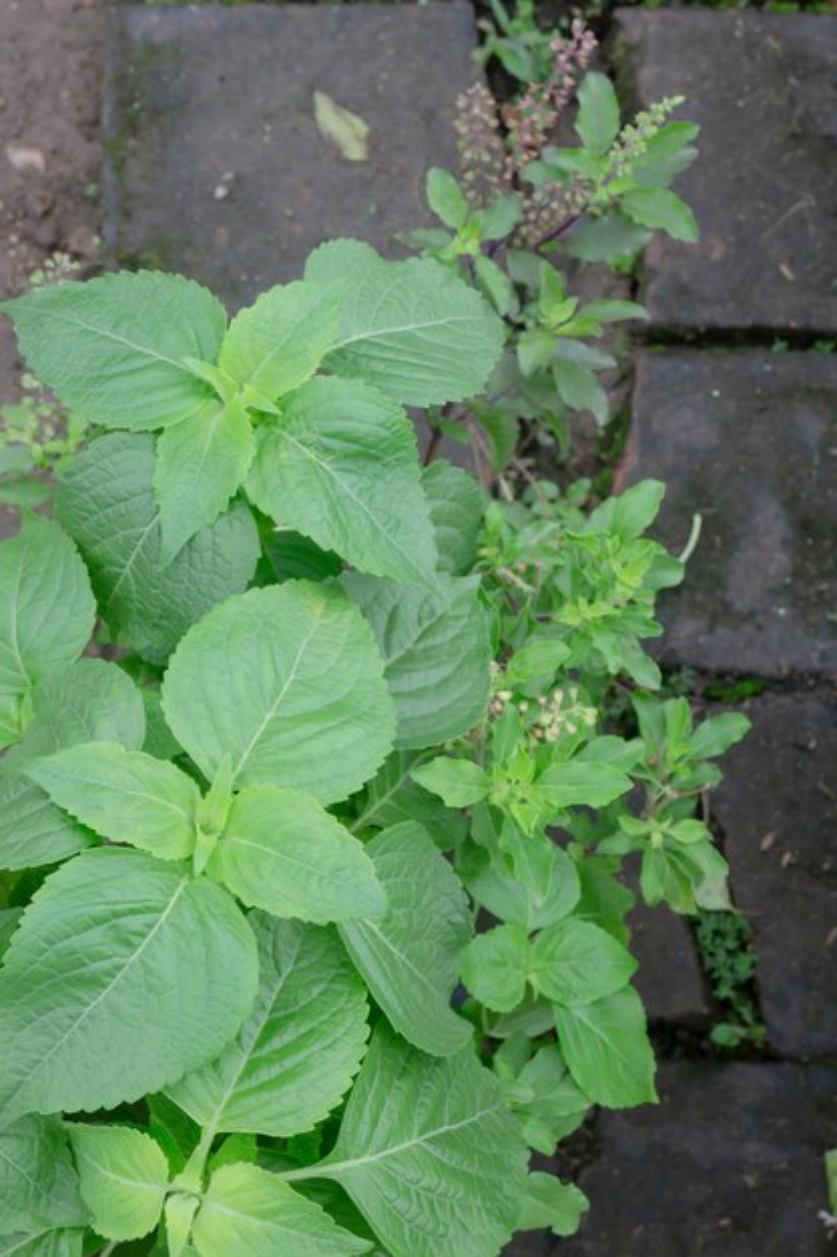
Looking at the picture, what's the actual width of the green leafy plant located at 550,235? Approximately 134mm.
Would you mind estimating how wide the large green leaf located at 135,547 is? Close to 86mm.
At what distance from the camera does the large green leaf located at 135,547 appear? 838mm.
